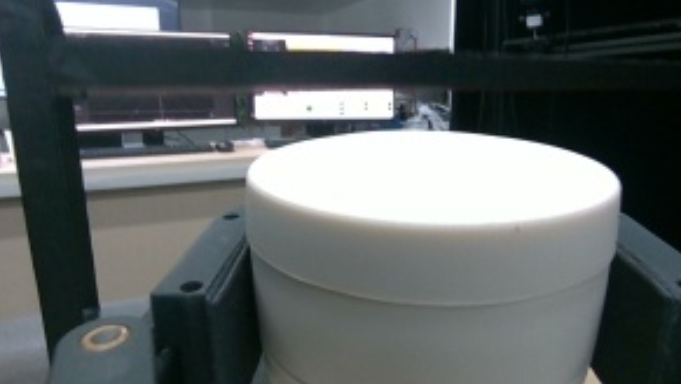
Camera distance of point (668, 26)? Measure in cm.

102.0 centimetres

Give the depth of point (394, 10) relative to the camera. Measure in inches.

192.6 inches

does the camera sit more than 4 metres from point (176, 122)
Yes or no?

no

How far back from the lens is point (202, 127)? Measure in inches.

74.0 inches

